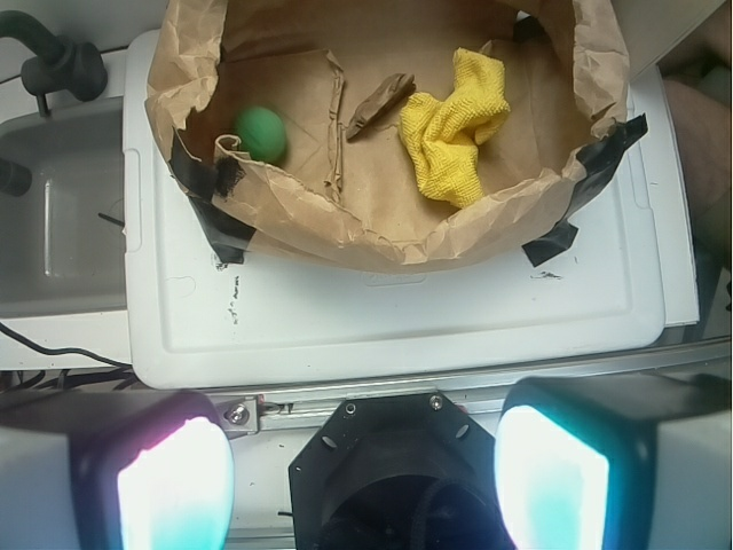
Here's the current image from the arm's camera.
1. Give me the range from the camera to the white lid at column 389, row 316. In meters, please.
about 0.282 m
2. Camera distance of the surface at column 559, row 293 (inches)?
about 11.0 in
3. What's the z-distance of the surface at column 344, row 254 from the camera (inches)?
about 6.6 in
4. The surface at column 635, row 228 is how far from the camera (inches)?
about 11.1 in
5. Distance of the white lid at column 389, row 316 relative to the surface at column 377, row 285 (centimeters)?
about 2.5 cm
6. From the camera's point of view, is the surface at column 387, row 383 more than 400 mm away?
no
